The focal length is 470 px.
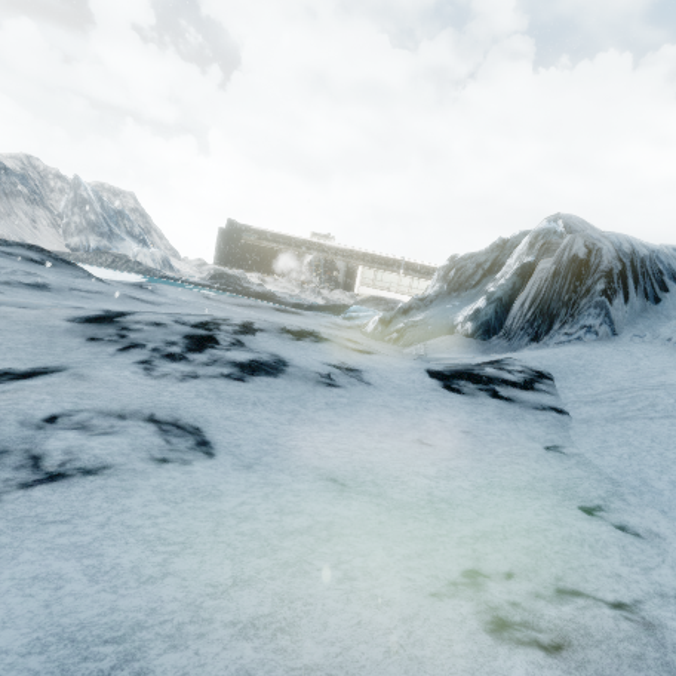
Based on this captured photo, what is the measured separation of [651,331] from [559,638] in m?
8.01

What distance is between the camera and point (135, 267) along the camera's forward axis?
83.9ft

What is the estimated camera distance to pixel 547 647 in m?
1.30

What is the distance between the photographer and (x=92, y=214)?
117ft

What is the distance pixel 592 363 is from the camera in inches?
260

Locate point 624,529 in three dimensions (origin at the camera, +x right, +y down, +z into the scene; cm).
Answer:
(154, 103, 230)

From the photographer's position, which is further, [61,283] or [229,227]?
[229,227]

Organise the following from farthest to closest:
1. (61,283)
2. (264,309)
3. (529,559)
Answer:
(264,309), (61,283), (529,559)

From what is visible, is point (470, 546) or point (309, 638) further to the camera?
point (470, 546)

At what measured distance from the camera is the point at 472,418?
4.36 m

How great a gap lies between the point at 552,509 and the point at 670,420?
2.59m

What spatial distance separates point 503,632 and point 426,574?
38 centimetres

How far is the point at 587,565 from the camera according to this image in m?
1.88

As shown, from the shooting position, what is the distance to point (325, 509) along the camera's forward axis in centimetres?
214

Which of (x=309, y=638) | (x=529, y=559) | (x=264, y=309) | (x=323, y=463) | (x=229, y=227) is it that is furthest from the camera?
(x=229, y=227)

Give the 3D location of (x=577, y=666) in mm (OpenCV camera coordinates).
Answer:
(705, 969, 1241)

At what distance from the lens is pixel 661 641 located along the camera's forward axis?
140 centimetres

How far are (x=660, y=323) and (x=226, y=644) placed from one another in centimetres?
918

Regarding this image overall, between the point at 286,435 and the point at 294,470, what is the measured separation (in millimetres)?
600

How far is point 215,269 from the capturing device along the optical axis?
1294 inches

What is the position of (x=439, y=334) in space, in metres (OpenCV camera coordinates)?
(2.69, -0.05, 12.20)

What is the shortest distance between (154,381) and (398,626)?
2.77 m

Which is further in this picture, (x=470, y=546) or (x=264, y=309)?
(x=264, y=309)
